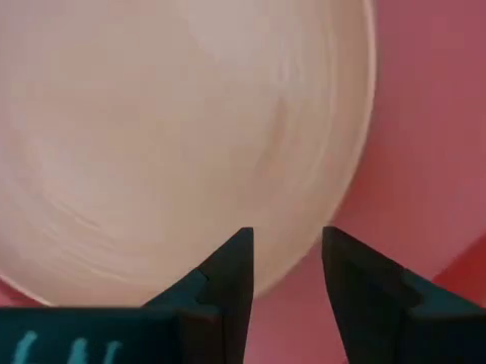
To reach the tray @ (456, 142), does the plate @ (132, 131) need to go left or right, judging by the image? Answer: right
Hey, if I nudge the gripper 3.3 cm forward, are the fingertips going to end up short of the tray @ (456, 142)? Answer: Yep.
